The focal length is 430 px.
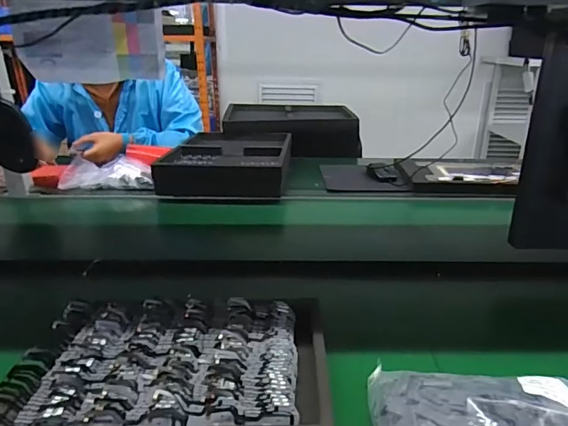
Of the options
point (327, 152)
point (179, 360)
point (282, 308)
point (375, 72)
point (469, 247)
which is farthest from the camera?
point (375, 72)

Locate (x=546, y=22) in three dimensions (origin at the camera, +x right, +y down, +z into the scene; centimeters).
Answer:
(44.7, -32.3, 71.8)

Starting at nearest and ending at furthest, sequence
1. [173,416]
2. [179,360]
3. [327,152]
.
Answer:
[173,416] → [179,360] → [327,152]

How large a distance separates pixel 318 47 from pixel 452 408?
253.3 cm

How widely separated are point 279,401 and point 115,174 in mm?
805

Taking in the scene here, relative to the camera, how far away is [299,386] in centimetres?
46.1

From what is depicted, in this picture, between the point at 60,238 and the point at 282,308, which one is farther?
the point at 60,238

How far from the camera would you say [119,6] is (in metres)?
0.81

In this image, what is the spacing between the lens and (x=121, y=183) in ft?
3.43

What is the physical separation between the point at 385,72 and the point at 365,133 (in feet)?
1.36

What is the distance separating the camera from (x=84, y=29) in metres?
0.94

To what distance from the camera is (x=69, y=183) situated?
1032 millimetres

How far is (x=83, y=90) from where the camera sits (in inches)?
54.33

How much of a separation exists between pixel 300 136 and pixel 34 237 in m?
0.77

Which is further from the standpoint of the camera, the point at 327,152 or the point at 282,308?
the point at 327,152

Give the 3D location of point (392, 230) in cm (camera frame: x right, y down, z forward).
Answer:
(25.5, 4.2, 100.2)

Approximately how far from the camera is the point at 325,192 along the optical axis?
102.3 centimetres

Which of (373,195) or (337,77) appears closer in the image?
(373,195)

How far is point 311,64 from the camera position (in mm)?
2683

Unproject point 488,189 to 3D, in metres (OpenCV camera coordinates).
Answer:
(0.493, -0.057, 1.022)

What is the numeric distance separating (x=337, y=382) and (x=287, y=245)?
0.61 metres

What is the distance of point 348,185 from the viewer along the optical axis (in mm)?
1031

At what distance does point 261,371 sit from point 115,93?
47.59 inches
